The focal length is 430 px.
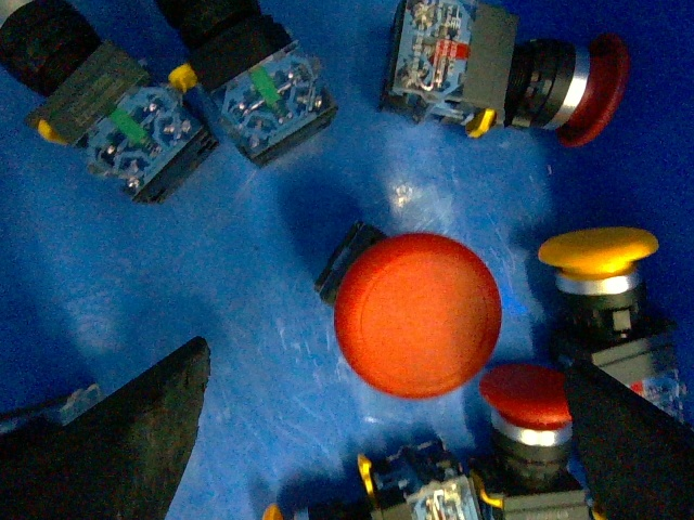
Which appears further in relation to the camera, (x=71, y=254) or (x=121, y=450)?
(x=71, y=254)

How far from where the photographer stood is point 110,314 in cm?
16.4

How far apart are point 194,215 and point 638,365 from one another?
0.558 ft

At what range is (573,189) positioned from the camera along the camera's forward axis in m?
0.172

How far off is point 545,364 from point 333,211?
0.107 metres

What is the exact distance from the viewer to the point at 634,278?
0.147 m

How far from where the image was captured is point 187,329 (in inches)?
6.57

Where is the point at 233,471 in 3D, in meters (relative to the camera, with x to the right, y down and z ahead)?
(-0.045, 0.082, 0.172)

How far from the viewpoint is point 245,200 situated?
0.165m

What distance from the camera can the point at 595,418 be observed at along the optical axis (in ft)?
0.289

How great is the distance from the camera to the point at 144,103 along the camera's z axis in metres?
0.132

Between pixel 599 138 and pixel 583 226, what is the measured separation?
3.5 centimetres

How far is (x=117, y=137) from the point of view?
13.2cm

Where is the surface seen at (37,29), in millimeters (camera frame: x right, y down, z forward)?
(-92, -70, 127)

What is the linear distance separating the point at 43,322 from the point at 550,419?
0.611 feet

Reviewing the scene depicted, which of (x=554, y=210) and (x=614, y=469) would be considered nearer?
(x=614, y=469)

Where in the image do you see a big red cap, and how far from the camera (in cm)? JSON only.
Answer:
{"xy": [418, 314], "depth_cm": 9.3}

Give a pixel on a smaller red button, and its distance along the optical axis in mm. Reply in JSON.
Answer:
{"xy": [525, 394], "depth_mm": 152}

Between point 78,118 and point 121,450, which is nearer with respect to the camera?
point 121,450

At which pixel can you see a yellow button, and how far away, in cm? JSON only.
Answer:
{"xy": [600, 252], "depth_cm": 14.5}
